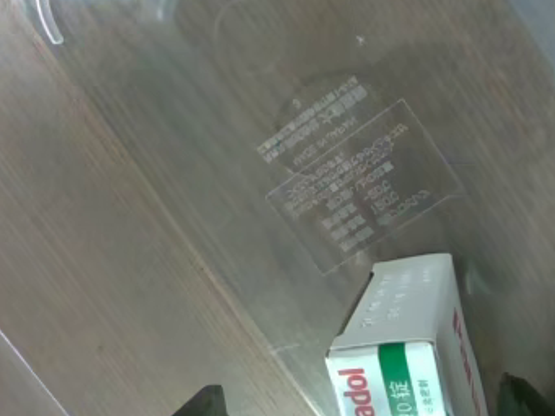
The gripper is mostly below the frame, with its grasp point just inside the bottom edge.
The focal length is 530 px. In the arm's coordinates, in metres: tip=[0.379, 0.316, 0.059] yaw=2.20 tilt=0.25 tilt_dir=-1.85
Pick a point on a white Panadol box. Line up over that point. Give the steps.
White Panadol box: at (401, 361)
Spot straight below the gripper: (346, 387)
Gap right in the picture ≈ 0.010 m
Gap up in the picture ≈ 0.007 m
Picture right, in the arm's axes = (cos(yaw), sin(yaw)) = (cos(2.20), sin(2.20)) = (-0.589, 0.808)
Picture up, in the arm's axes = (-sin(yaw), cos(yaw)) = (-0.808, -0.589)
Move = gap right · picture right + gap up · picture up = 0.010 · (-0.589, 0.808) + 0.007 · (-0.808, -0.589) = (-0.012, 0.004) m
Target = tip + move = (0.379, 0.316) + (-0.012, 0.004) = (0.367, 0.320) m
Length of the move = √((-0.012)² + 0.004²) = 0.013 m
Lined up to begin with (within 0.02 m)? 0.013 < 0.02, so yes
